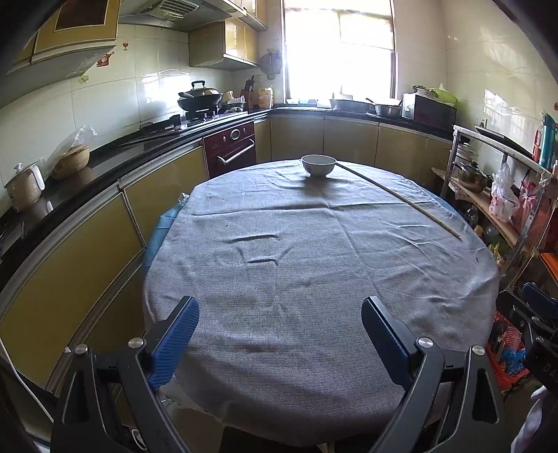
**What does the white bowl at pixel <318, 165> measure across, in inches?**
4.0 in wide.

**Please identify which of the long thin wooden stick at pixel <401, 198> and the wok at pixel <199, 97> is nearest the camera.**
The long thin wooden stick sits closer.

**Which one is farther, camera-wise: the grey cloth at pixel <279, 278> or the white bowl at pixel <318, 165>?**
The white bowl is the more distant one.

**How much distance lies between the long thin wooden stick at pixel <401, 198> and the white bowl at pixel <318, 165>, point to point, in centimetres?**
About 27.7 cm.

